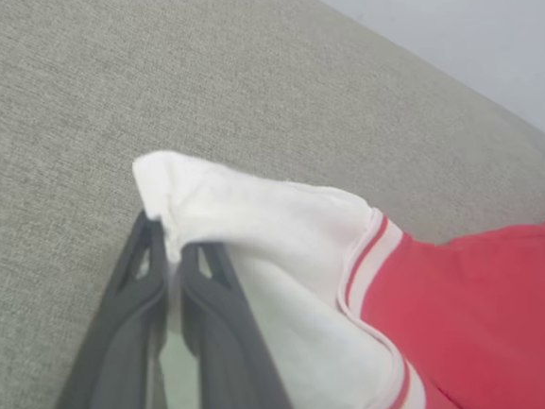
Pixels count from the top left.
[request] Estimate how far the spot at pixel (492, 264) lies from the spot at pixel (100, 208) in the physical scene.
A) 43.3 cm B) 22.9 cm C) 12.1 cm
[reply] B
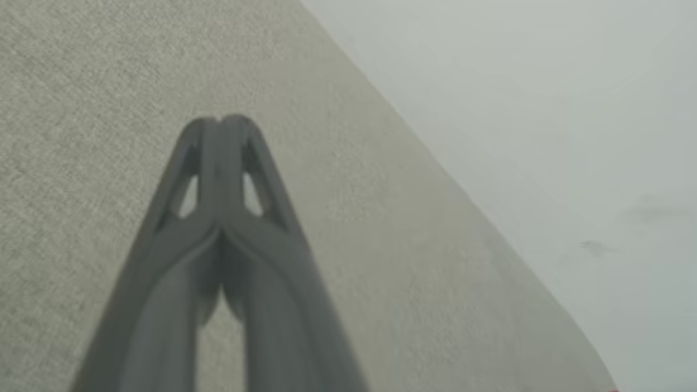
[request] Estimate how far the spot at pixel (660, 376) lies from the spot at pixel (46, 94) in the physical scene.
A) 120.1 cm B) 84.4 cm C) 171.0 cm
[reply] A
